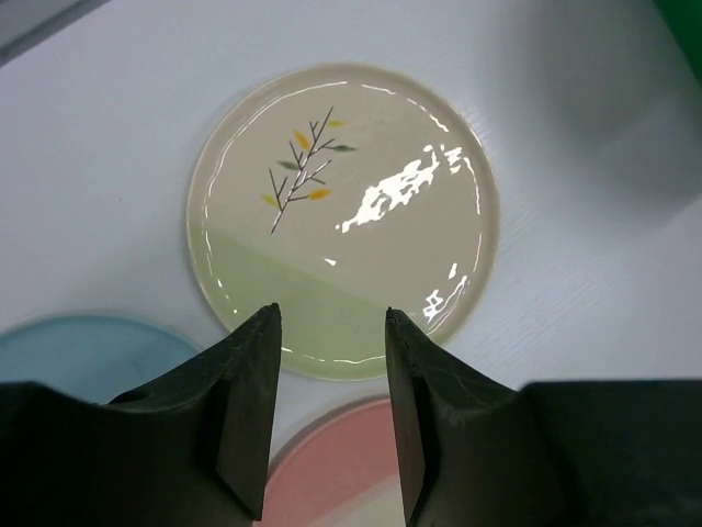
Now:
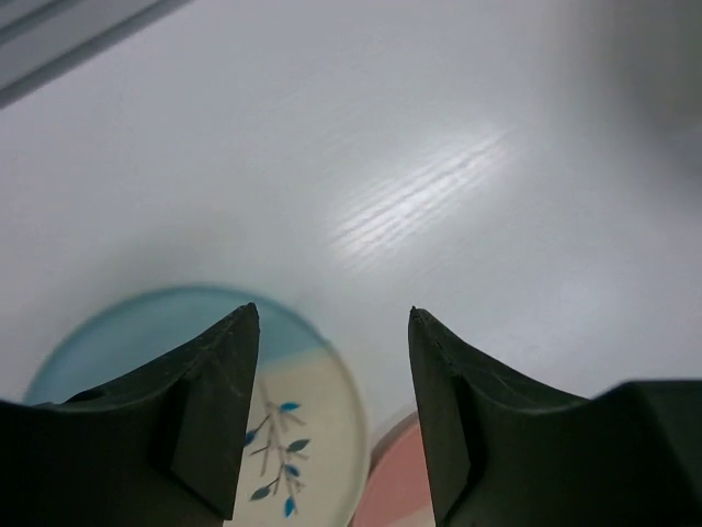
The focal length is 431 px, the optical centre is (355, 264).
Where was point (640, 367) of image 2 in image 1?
[532, 369]
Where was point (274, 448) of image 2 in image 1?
hidden
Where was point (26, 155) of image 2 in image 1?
out of view
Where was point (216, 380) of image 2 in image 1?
on the gripper
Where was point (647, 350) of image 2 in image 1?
[539, 353]
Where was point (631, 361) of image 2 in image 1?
[523, 365]
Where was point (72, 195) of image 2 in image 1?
out of view
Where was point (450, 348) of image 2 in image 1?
on the gripper
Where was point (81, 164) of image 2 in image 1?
out of view
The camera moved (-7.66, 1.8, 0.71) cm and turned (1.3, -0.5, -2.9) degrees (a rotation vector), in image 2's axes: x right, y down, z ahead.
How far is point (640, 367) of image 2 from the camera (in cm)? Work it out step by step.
In image 1: (532, 369)
Lens distortion: small
Corrected for the turn = (532, 369) rotated by (-1.3, 0.5, 2.9) degrees = (532, 389)
Shift in x = 532 - 640 = -108 px
Pixels from centre = 532 - 355 = 177 px
Depth = (focal length * move right - pixels from centre * move ahead) / shift = (431 * (-7.66) - 177 * 0.71) / (-108) = (-3301.46 - 125.67) / (-108) = -3427.13 / (-108) = 31.7 cm
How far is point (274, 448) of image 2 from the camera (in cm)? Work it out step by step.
In image 1: hidden, so can't triangulate
Depth by eye ~ 26.7 cm
